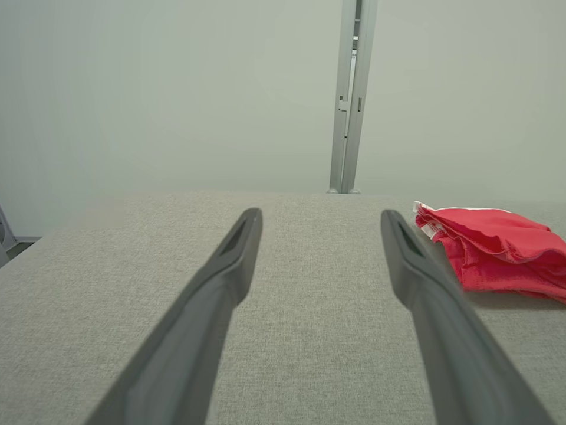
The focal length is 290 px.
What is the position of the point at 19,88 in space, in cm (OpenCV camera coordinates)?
(-66.7, -31.4, 74.7)

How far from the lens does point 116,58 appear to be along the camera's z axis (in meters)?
0.708

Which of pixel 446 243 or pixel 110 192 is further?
pixel 110 192

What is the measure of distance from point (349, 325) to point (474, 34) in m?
0.778

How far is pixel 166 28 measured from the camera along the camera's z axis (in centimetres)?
67.2

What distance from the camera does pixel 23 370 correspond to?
0.237 meters

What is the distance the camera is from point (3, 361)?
24.5cm

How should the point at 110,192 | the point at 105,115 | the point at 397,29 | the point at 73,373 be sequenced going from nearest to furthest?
the point at 73,373 < the point at 397,29 < the point at 105,115 < the point at 110,192

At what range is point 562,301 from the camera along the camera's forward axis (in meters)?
0.254

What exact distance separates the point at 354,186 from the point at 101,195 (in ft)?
2.447

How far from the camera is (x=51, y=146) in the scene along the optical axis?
2.685ft

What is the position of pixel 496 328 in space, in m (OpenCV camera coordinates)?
(0.197, 0.108, 0.246)

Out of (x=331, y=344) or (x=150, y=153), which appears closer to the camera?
(x=331, y=344)

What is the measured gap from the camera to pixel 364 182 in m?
0.836

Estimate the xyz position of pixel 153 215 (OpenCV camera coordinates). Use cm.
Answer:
(-19.1, 0.4, 44.6)

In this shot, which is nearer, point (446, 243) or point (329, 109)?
point (446, 243)

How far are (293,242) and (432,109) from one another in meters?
0.616

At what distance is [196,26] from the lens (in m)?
0.667

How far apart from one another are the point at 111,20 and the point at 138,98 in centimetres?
17.6

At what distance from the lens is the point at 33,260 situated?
1.211ft

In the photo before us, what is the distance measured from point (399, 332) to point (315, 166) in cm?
62.0

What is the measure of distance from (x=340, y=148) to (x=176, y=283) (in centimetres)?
60.8

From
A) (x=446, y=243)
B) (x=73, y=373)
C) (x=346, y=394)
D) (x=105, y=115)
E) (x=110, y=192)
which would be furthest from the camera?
(x=110, y=192)
